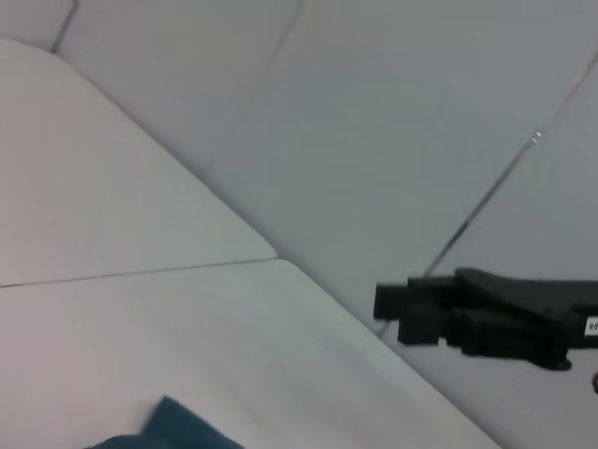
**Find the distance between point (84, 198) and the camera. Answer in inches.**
25.1 inches

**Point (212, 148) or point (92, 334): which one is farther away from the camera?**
Point (212, 148)

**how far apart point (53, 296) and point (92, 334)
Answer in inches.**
1.8 inches

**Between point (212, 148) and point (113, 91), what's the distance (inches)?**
9.0 inches

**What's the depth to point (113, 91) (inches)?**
39.8 inches

